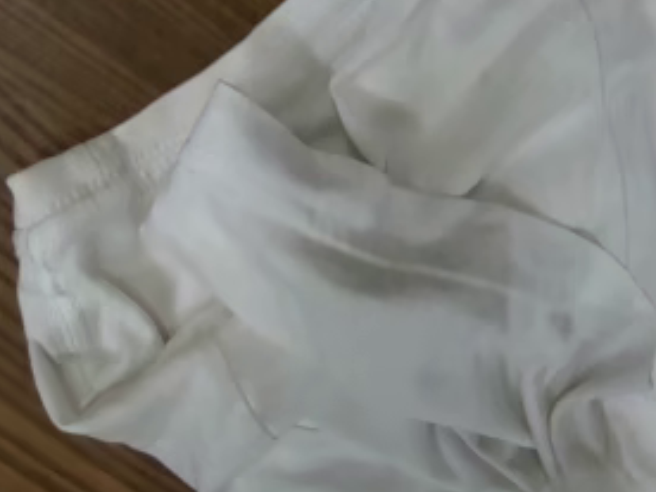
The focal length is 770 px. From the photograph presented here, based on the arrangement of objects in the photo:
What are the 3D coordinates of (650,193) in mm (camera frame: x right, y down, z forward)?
(96, -15, 236)

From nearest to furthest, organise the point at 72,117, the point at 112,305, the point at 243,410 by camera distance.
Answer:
the point at 72,117 < the point at 112,305 < the point at 243,410

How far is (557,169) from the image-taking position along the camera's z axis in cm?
22.8

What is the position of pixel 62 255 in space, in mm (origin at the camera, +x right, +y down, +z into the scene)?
(-75, 3, 215)

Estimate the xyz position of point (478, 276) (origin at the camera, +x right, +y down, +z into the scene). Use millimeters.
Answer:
(46, 10, 238)

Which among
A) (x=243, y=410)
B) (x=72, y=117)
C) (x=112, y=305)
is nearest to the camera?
(x=72, y=117)

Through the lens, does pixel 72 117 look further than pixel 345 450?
No

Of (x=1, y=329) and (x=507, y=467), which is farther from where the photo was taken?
(x=507, y=467)

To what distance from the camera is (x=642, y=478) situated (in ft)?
0.922

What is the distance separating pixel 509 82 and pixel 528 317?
0.075 meters

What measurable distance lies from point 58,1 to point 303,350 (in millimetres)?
119

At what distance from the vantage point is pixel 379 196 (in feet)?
0.731

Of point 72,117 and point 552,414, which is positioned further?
point 552,414

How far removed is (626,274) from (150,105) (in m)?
0.153

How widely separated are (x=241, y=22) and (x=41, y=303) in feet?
0.318

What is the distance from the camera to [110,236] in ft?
0.705

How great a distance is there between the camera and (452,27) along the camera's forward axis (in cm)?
20.9

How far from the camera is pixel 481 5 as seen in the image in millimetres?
208

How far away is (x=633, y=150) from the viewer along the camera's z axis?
0.755 ft

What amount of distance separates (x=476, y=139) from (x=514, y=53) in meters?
0.025

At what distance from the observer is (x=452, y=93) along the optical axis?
215 millimetres

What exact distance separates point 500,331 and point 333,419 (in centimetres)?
6.0

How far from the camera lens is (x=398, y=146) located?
0.218m
